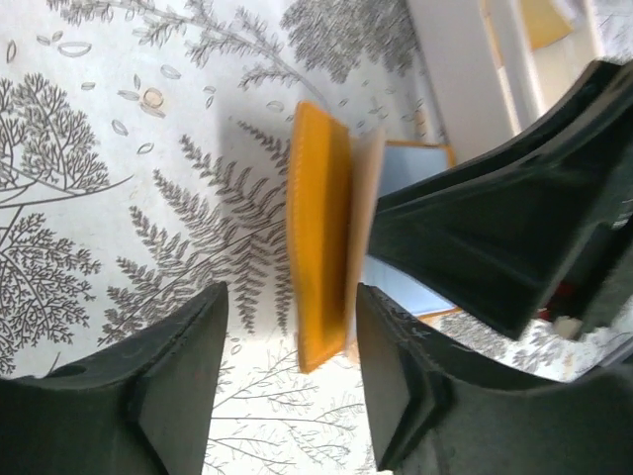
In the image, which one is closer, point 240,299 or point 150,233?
point 150,233

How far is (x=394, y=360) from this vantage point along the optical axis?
81 millimetres

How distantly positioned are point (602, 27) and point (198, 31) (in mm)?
429

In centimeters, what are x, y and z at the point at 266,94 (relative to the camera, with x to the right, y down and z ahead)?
(-2.4, -6.9, 20.4)

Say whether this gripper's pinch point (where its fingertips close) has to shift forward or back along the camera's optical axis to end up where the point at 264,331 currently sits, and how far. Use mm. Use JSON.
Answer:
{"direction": "forward", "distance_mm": 50}

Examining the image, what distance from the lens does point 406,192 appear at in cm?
18.5

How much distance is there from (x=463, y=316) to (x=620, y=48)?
1.209 feet

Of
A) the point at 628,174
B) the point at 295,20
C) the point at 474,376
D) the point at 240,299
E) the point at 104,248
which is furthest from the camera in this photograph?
the point at 295,20

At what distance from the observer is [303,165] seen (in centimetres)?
16.3

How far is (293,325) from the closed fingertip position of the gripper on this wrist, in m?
0.06

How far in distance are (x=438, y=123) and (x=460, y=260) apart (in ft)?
0.43

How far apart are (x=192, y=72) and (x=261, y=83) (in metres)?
0.03

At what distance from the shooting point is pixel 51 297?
149mm

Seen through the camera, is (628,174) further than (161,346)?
Yes

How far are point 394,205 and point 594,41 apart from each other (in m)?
0.19

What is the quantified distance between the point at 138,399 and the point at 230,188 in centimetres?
14.6

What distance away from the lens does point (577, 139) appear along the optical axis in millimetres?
137

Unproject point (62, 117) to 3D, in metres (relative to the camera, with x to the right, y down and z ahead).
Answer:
(-0.094, -0.045, 0.153)

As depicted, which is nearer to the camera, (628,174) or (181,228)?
(628,174)

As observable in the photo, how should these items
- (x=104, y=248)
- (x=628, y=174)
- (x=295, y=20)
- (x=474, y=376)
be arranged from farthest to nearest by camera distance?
(x=295, y=20), (x=104, y=248), (x=628, y=174), (x=474, y=376)

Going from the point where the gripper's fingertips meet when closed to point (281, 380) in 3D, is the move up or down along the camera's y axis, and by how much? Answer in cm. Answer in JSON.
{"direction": "down", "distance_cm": 4.9}

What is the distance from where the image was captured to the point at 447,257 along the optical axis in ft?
0.58

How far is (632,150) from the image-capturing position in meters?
0.13

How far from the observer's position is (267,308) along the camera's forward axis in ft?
0.66

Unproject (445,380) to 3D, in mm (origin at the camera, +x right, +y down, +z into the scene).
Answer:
(20, 22, 67)

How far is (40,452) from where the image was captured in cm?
3.9

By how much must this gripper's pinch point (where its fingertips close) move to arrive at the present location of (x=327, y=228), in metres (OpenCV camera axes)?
(0.013, -0.024, 0.024)
